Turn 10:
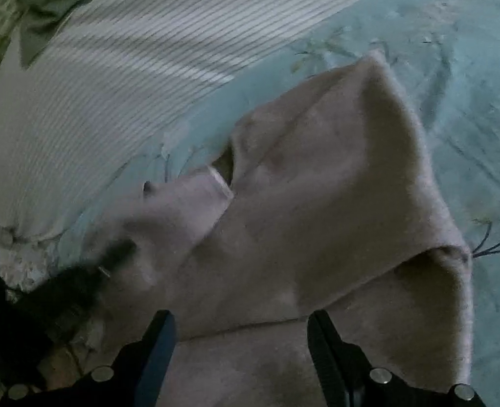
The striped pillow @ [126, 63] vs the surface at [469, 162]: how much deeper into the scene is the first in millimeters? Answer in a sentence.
It's 251 mm deeper.
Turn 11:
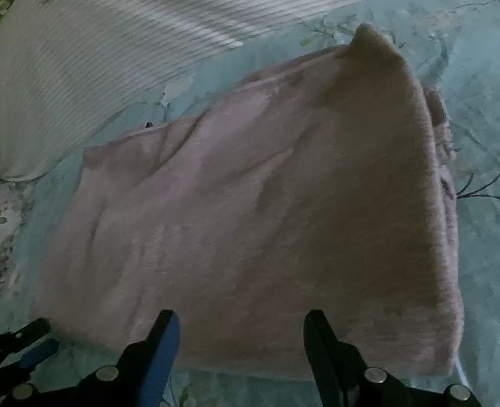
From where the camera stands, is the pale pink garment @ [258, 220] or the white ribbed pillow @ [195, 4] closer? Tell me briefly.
The pale pink garment, it seems.
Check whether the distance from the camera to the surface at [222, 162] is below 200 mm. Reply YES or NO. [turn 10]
NO
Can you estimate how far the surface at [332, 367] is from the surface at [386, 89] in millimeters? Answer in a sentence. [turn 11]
That's roughly 184 mm.
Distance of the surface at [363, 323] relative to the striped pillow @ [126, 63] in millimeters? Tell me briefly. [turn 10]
~456 mm
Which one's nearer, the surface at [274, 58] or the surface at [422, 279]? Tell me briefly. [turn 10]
The surface at [422, 279], by the look of it.
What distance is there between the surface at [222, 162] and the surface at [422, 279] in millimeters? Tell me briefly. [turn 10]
roughly 245 mm
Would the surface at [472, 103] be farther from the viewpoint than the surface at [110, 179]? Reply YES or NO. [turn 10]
NO
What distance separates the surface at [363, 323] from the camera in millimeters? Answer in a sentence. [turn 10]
I'd estimate 147 mm.
